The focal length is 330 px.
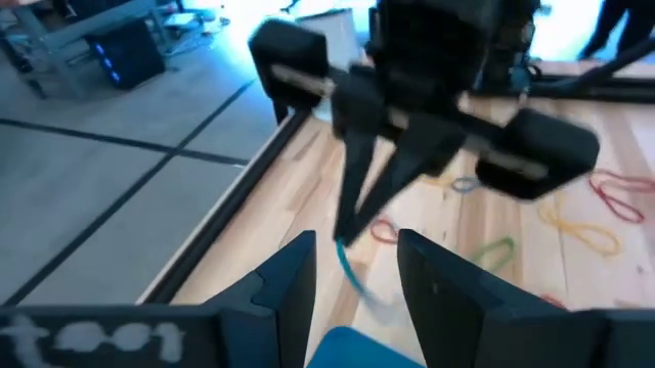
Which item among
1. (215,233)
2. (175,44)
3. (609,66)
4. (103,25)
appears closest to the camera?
(215,233)

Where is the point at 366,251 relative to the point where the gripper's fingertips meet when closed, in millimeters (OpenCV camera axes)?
(39, 67, 331)

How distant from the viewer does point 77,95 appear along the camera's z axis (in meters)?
2.93

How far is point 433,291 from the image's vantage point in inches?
3.11

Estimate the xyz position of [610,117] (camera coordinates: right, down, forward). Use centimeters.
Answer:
(50.6, -12.7, 59.1)

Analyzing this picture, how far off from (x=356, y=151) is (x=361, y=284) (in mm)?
269

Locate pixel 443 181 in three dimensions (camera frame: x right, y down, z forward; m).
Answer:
(0.179, -0.009, 0.520)

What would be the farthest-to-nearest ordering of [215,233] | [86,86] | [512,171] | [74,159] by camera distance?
[86,86]
[74,159]
[215,233]
[512,171]

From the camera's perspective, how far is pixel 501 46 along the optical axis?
0.62 meters

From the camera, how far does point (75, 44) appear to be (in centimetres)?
290.2

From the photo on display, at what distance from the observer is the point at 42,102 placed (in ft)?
9.93

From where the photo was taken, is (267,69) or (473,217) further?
(473,217)

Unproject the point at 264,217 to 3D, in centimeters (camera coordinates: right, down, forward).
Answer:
(-9.9, 4.6, 50.7)

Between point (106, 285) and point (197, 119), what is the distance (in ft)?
4.55

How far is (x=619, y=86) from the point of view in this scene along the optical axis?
62.8cm

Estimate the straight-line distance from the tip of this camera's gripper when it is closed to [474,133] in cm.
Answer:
10.7

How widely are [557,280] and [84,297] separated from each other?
175.7 centimetres

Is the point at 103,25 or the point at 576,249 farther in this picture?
the point at 103,25

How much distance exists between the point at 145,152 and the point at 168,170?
0.32 meters

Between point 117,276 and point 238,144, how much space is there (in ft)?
3.38

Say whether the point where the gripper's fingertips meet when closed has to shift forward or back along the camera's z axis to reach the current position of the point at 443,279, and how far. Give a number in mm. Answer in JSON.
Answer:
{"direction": "back", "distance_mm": 37}

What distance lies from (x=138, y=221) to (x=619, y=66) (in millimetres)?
1975

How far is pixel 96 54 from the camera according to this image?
2.81m

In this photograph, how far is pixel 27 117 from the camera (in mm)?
2833

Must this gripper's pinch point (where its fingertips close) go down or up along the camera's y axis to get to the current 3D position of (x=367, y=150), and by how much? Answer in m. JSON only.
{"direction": "up", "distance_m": 0.038}

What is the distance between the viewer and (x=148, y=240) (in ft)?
5.41

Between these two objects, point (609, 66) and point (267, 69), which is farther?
point (609, 66)
